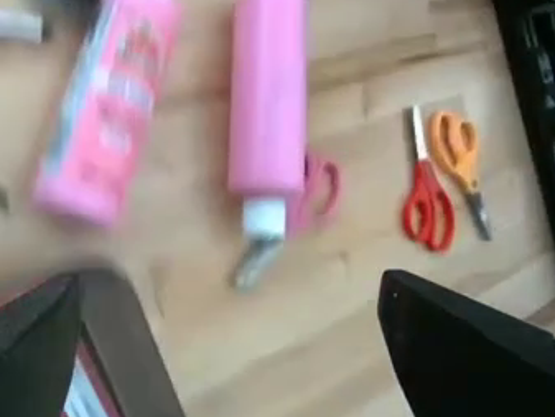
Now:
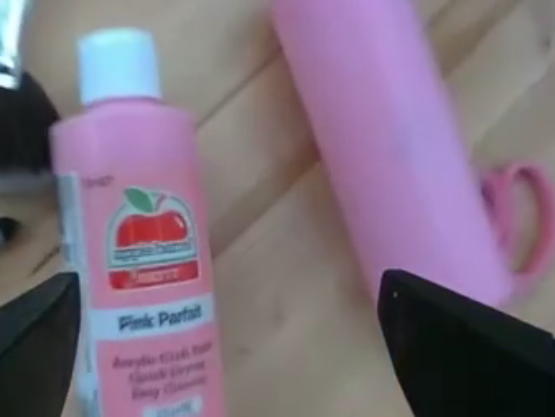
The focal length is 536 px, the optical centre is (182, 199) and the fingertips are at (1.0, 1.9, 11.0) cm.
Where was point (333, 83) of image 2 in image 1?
[253, 49]
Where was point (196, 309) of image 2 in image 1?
[146, 99]
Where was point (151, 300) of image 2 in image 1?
[128, 78]
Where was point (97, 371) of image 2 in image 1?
[86, 99]
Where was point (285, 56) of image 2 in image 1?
[233, 30]
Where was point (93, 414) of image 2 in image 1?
[71, 122]
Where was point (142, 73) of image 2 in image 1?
out of view
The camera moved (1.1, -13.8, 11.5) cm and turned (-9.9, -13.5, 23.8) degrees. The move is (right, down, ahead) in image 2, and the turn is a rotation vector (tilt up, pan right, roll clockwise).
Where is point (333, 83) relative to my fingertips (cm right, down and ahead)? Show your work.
Same point in image 1: (253, 49)
Lens distortion: small
With the camera's turn undone = (253, 49) rotated by (9.9, 13.5, -23.8) degrees = (297, -111)
Shift in y = -111 - 83 = -194 px
Pixels from centre = -111 - 199 = -310 px
Depth = (focal length * move down - pixels from centre * move ahead) / shift = (536 * (-13.8) - (-310) * 11.5) / (-194) = (-7396.8 - (-3565)) / (-194) = -3831.8 / (-194) = 19.8 cm
Right of the camera = (x - centre x) * depth / focal length = (333 - 182) * 19.8 / 536 = 5.6 cm
Down from the camera = (y - centre y) * depth / focal length = (83 - 199) * 19.8 / 536 = -4.3 cm
From the fingertips = (right, down, depth) - fingertips = (5.6, -4.3, 19.8) - (1.0, 1.9, 11.0) = (4.6, -6.2, 8.8) cm
Is that point where the fingertips would close? no
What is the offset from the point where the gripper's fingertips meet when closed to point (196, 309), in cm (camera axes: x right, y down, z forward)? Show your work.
Same point in image 1: (146, 99)
Lens distortion: small
With the camera's turn undone = (146, 99) rotated by (9.9, 13.5, -23.8) degrees = (212, -1)
Shift in y = -1 - 309 = -310 px
Pixels from centre = -1 - 199 = -200 px
Depth = (focal length * move down - pixels from centre * move ahead) / shift = (536 * (-13.8) - (-200) * 11.5) / (-310) = (-7396.8 - (-2300)) / (-310) = -5096.8 / (-310) = 16.4 cm
Right of the camera = (x - centre x) * depth / focal length = (196 - 182) * 16.4 / 536 = 0.4 cm
Down from the camera = (y - centre y) * depth / focal length = (309 - 199) * 16.4 / 536 = 3.4 cm
From the fingertips = (right, down, depth) - fingertips = (0.4, 3.4, 16.4) - (1.0, 1.9, 11.0) = (-0.6, 1.5, 5.4) cm
Is that point where the fingertips would close? no
